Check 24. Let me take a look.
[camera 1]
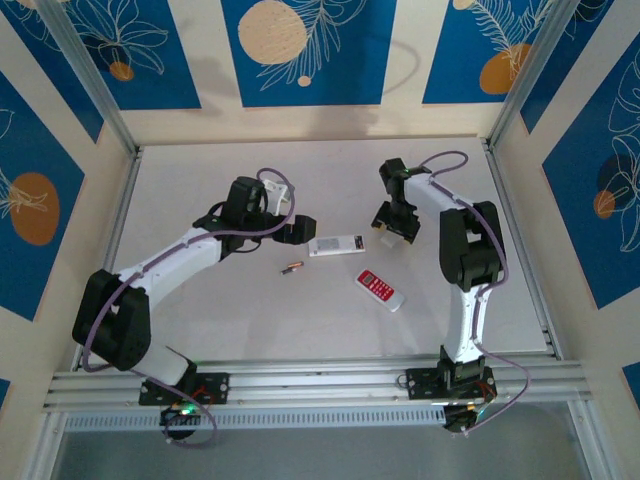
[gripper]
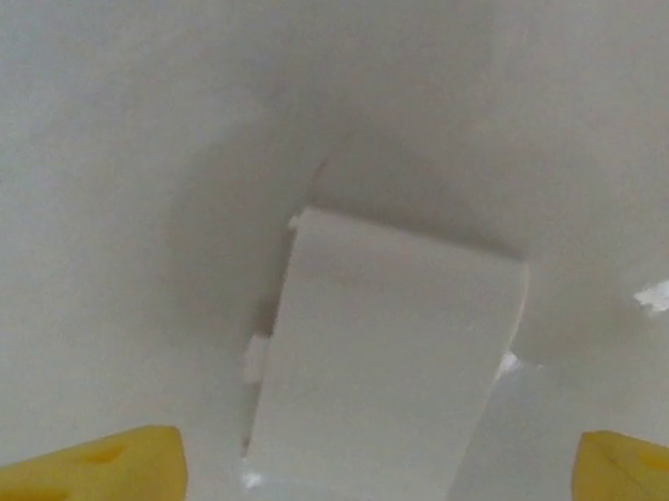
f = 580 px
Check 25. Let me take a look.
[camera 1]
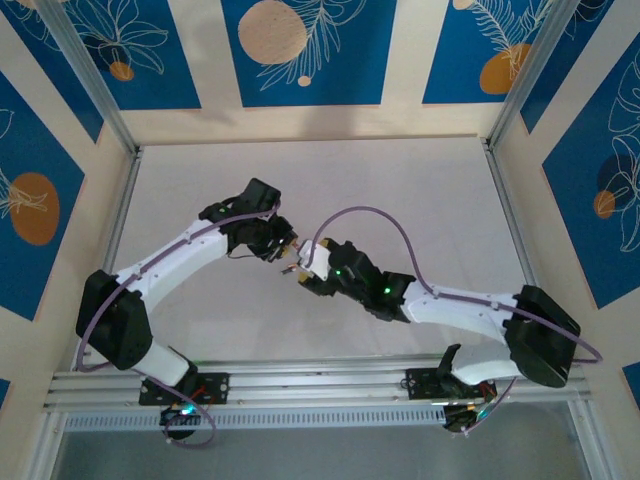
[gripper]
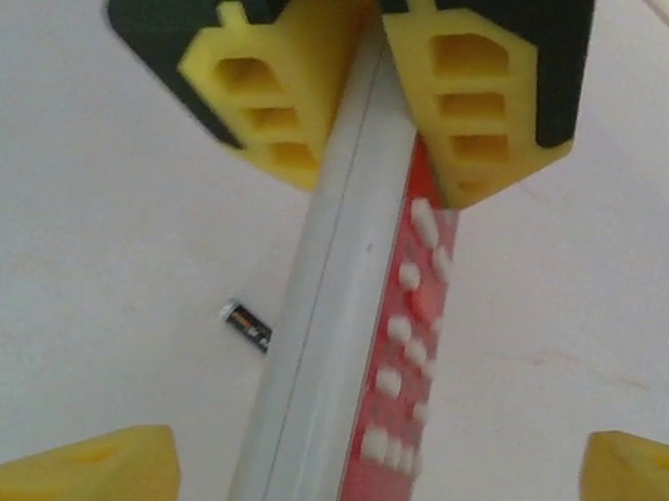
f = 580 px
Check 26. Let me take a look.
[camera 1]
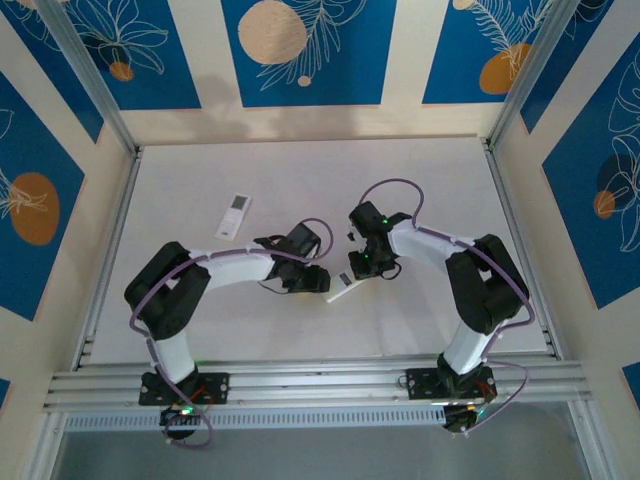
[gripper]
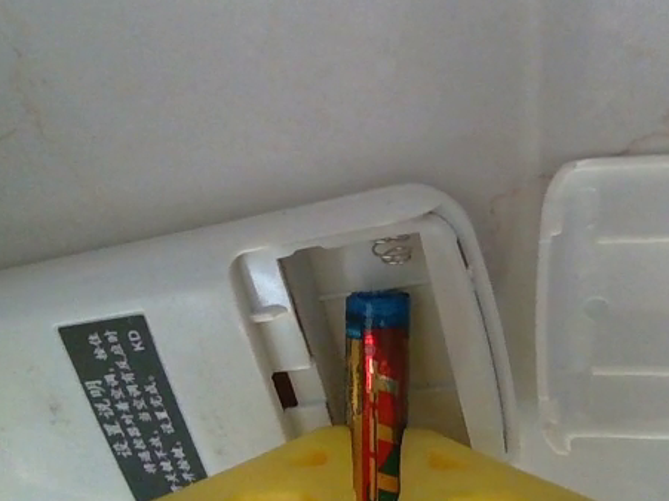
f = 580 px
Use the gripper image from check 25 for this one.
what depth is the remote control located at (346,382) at 7.7 centimetres
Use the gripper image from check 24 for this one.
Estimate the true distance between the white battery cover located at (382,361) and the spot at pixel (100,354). 5.3 centimetres
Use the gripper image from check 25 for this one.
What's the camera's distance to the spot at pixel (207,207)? 27.7 centimetres
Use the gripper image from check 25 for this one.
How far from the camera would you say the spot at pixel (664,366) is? 30.9 centimetres
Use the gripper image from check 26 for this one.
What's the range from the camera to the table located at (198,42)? 9.4 centimetres
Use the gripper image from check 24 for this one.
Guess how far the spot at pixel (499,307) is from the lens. 9.9 centimetres
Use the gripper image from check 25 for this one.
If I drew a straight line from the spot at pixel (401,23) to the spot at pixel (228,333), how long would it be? 19.6 centimetres
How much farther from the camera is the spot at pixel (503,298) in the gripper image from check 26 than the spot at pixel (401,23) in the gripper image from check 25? 2.4 centimetres
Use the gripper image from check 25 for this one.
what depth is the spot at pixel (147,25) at 8.4 centimetres
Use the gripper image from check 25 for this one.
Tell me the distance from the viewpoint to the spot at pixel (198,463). 22.1 centimetres
